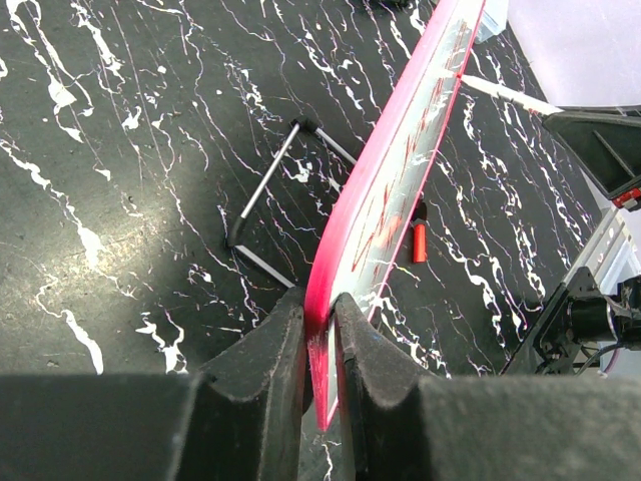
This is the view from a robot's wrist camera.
Prompt: Let me know the depth of the table located at (49,256). In centimetres, please.
Response: About 28.0cm.

Prompt: depth from camera for the point at (41,58)
In centimetres, please.
Response: About 30.3cm.

Prompt: Looking from the camera, how much further away is the point at (593,286) than the point at (100,85) in centimetres?
Response: About 33.5cm.

Prompt: Is the point at (607,162) nearer the camera than the point at (626,361) is?
Response: Yep.

Prompt: Say the depth of the point at (223,259). In centimetres, please.
Response: About 34.6cm.

Prompt: Find the distance between the point at (336,95) and the camera. In centimetres, please.
Response: About 45.2cm.

